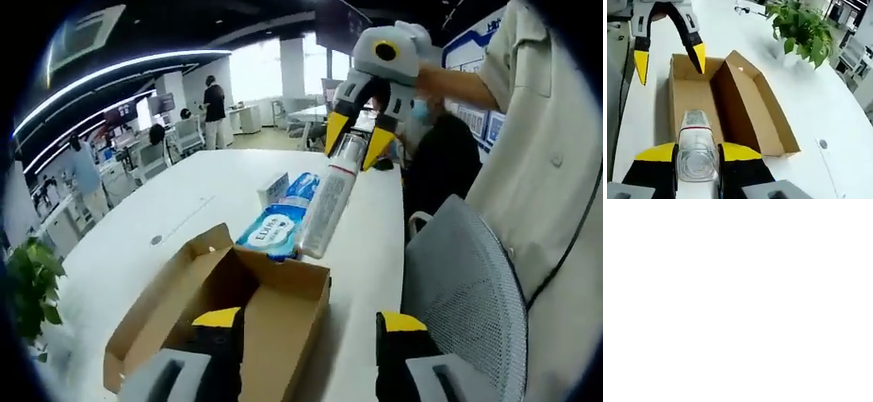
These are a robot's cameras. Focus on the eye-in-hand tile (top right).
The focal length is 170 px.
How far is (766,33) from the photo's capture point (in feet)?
3.37

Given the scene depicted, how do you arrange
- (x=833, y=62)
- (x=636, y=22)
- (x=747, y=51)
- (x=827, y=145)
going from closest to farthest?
(x=636, y=22)
(x=827, y=145)
(x=747, y=51)
(x=833, y=62)

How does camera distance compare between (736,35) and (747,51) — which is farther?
(736,35)

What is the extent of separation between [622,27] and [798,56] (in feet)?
7.36

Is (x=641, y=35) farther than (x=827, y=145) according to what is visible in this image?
No

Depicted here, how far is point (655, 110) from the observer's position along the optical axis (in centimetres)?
37.1

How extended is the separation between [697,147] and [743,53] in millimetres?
664

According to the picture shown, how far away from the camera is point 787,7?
2.093ft

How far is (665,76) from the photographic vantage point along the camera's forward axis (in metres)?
0.46

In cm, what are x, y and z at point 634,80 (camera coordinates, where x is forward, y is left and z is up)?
(39.6, 29.1, 4.6)

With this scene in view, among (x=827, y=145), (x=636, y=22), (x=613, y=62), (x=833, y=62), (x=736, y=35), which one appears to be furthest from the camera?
(x=833, y=62)

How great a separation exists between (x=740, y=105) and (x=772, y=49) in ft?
1.94

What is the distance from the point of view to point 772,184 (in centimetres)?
6.8

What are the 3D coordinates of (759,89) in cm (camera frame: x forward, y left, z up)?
(55.2, -6.3, 3.3)

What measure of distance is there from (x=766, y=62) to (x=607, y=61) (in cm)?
62.7

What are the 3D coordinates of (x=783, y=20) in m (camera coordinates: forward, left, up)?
(0.646, -0.203, 0.325)

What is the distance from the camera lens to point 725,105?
44.1cm

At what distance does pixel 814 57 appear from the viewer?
26.49 inches

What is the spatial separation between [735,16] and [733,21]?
0.14m

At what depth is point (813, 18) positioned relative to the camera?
1.949 ft

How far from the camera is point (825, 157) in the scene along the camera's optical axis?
482 millimetres

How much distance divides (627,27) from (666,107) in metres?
2.16

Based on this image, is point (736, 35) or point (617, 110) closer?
point (617, 110)
